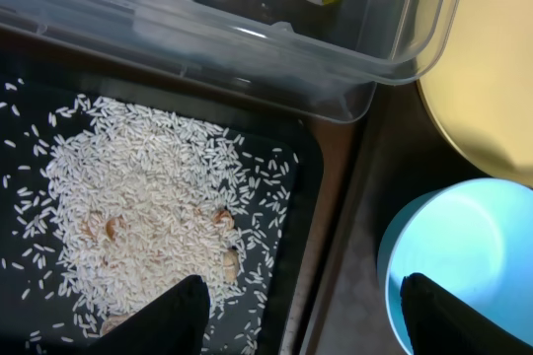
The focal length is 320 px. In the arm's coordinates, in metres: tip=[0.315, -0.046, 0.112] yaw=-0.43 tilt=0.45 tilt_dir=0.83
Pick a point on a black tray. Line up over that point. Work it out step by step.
Black tray: at (16, 317)
Spot straight below the gripper: (275, 224)
Gap right in the picture ≈ -0.158 m
Gap up in the picture ≈ -0.056 m
Picture right, in the arm's axes = (cos(yaw), sin(yaw)) = (cos(-0.43), sin(-0.43)) = (0.909, -0.417)
Picture up, in the arm's axes = (-sin(yaw), cos(yaw)) = (0.417, 0.909)
Move = gap right · picture right + gap up · picture up = -0.158 · (0.909, -0.417) + (-0.056) · (0.417, 0.909) = (-0.167, 0.015) m
Goal = tip + move = (0.315, -0.046) + (-0.167, 0.015) = (0.148, -0.031) m
Distance to move = √((-0.167)² + 0.015²) = 0.168 m
Already lined up (within 0.02 m)? 0.168 ≥ 0.02, so no
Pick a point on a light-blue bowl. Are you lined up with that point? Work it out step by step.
Light-blue bowl: at (479, 235)
Spot straight below the gripper: (275, 224)
Gap right in the picture ≈ 0.144 m
Gap up in the picture ≈ -0.010 m
Picture right, in the arm's axes = (cos(yaw), sin(yaw)) = (cos(-0.43), sin(-0.43)) = (0.909, -0.417)
Picture up, in the arm's axes = (-sin(yaw), cos(yaw)) = (0.417, 0.909)
Move = gap right · picture right + gap up · picture up = 0.144 · (0.909, -0.417) + (-0.010) · (0.417, 0.909) = (0.127, -0.069) m
Goal = tip + move = (0.315, -0.046) + (0.127, -0.069) = (0.442, -0.115) m
Distance to move = √(0.127² + (-0.069)²) = 0.145 m
Lined up (within 0.02 m)? 0.145 ≥ 0.02, so no
